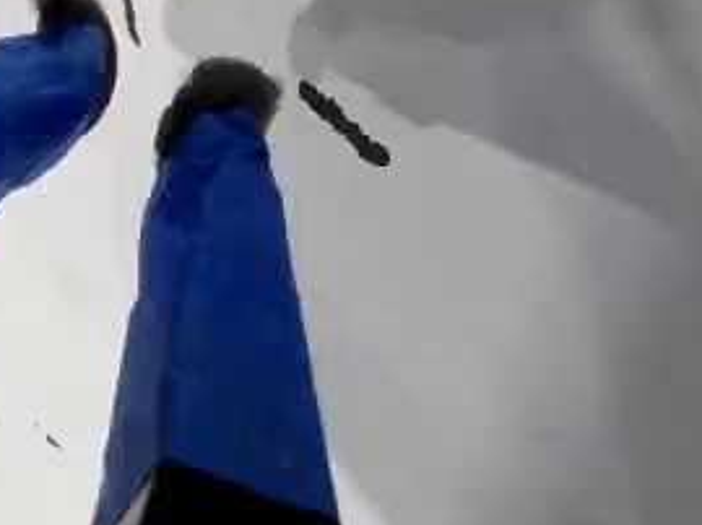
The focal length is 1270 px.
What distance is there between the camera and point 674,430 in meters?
0.163

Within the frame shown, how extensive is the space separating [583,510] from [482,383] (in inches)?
0.81

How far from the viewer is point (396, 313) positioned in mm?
185

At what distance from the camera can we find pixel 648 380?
0.163 m

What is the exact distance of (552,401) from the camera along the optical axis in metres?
0.173

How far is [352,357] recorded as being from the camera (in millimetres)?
193

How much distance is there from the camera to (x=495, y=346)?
0.578ft

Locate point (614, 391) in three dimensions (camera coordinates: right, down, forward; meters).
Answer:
(0.032, 0.016, 0.167)

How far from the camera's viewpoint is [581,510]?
0.573ft

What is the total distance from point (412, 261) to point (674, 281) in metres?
0.037

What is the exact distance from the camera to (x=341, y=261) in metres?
0.189

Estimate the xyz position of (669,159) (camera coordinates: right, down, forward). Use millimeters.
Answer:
(36, -12, 154)

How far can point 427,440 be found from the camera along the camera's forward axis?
0.617 ft

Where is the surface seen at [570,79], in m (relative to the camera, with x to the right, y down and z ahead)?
(0.026, -0.022, 0.158)

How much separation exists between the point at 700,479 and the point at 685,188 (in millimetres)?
36
